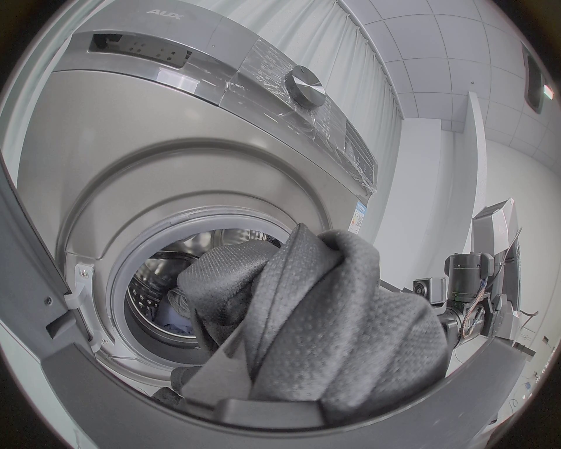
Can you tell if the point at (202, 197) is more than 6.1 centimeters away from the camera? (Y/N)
Y
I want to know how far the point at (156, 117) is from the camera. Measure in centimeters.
It's 8.9 centimeters away.
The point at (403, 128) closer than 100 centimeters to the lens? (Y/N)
N
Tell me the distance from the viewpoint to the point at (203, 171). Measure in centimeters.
Maybe 13.5 centimeters.
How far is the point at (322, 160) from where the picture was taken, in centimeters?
About 20.6 centimeters from the camera.
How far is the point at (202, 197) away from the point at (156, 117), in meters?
Looks like 0.087 meters.
